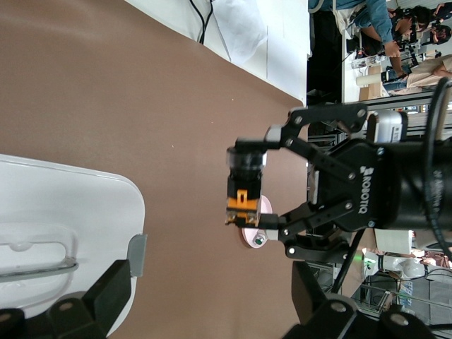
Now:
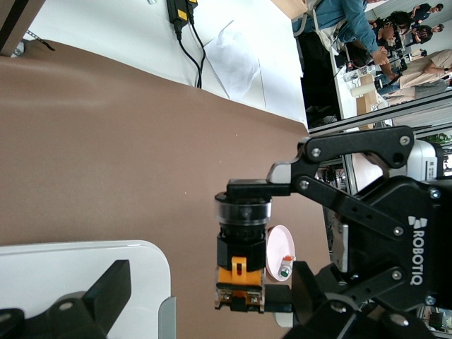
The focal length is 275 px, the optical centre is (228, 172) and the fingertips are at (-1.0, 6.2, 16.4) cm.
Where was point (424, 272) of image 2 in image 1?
[369, 204]
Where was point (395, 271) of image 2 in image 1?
[348, 203]
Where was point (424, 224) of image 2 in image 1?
[371, 172]
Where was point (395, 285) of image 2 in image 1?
[347, 212]
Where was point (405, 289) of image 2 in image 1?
[354, 217]
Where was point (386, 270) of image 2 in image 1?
[342, 202]
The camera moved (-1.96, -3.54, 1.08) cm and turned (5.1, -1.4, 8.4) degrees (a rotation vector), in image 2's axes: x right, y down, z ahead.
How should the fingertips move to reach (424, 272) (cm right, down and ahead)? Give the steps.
In image 1: (369, 204)
Lens distortion: small
Without the rotation = (369, 204) rotated by (-5.1, 1.4, -8.4) degrees = (384, 208)
Parallax in y = 208 − 272 = -64 px
Pixels from centre = 208 − 172 = 36 px
Depth = (focal length × move down − pixels from centre × move ahead) / parallax = (275 × (-3.54) − 36 × 1.08) / (-64) = (-973.5 − 38.88) / (-64) = -1012.38 / (-64) = 15.8 cm
Right of the camera = (x − centre x) × depth / focal length = (424 − 228) × 15.8 / 275 = 11.3 cm
Down from the camera = (y − centre y) × depth / focal length = (272 − 172) × 15.8 / 275 = 5.7 cm
Offset = (right, down, depth) − fingertips = (11.3, 5.7, 15.8) − (-1.0, 6.2, 16.4) = (12.3, -0.5, -0.6) cm
Would closing now pinch that exact spot? no
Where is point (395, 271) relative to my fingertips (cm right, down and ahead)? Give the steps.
In image 1: (348, 203)
Lens distortion: small
Without the rotation = (348, 203) rotated by (-5.1, 1.4, -8.4) degrees = (363, 210)
Parallax in y = 210 − 271 = -61 px
Pixels from centre = 210 − 172 = 38 px
Depth = (focal length × move down − pixels from centre × move ahead) / parallax = (275 × (-3.54) − 38 × 1.08) / (-61) = (-973.5 − 41.04) / (-61) = -1014.54 / (-61) = 16.6 cm
Right of the camera ≈ 10.2 cm
Down from the camera ≈ 6.1 cm
Offset = (right, down, depth) − fingertips = (10.2, 6.1, 16.6) − (-1.0, 6.2, 16.4) = (11.2, -0.1, 0.2) cm
Would closing now pinch that exact spot? no
